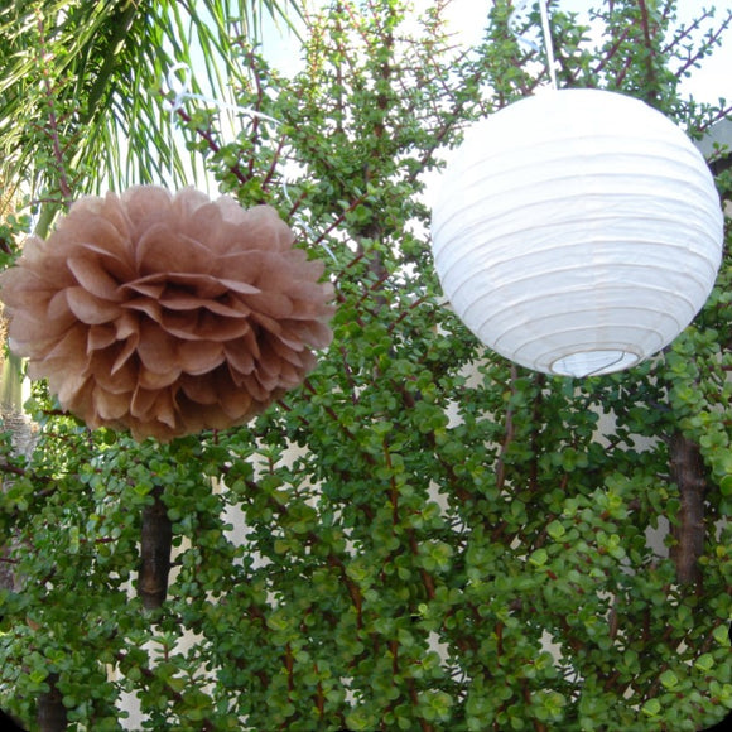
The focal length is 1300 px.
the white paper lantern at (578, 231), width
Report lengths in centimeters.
28.5 centimeters
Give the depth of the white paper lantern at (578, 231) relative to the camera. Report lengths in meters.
1.240 meters
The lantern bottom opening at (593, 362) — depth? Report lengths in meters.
1.450 meters
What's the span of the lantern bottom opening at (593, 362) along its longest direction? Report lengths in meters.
0.098 meters
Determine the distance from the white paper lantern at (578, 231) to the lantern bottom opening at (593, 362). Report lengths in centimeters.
25.0 centimeters
